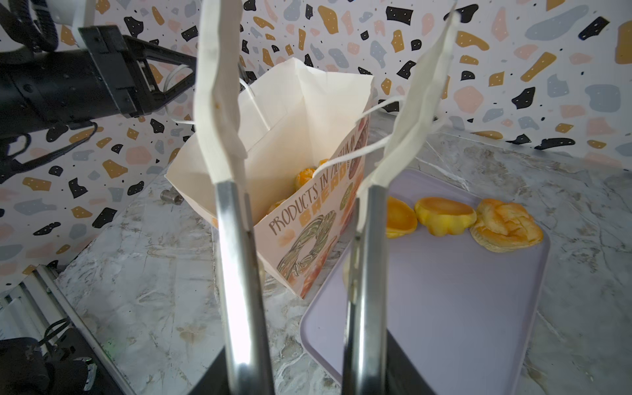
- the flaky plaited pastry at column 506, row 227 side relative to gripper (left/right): Right.
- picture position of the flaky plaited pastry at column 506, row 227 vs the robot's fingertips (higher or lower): Higher.
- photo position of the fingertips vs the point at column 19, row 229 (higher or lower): Lower.
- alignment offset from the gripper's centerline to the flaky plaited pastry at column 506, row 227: Right 0.312 metres, down 0.112 metres.
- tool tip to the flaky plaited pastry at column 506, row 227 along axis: 0.226 metres.
